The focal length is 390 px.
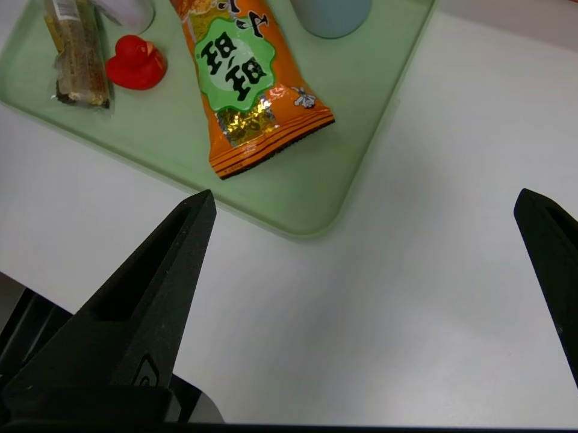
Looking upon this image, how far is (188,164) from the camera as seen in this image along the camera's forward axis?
357 mm

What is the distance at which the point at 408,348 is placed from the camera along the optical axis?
0.935 ft

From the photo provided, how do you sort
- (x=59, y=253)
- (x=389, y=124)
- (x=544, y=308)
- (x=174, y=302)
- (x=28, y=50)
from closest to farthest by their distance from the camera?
(x=174, y=302), (x=544, y=308), (x=389, y=124), (x=59, y=253), (x=28, y=50)

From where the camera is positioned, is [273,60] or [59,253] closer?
[273,60]

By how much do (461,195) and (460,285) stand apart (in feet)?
0.230

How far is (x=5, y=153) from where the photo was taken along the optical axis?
0.415 meters

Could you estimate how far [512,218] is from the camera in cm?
27.9

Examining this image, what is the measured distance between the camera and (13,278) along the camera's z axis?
38.9 centimetres

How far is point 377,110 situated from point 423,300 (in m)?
0.158

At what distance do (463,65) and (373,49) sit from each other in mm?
76

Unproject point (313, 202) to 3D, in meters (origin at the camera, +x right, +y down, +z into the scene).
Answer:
(0.021, -0.011, 0.321)

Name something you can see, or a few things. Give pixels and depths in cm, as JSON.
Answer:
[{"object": "bag", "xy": [242, 77], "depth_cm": 30.4}]

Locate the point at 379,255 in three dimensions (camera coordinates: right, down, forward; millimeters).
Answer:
(71, 31, 302)

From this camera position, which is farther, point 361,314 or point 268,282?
point 268,282

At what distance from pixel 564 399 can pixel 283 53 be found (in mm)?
329

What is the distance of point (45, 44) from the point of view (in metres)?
0.423

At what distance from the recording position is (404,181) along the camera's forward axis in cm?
30.6

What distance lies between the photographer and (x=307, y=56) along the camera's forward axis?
0.343 m
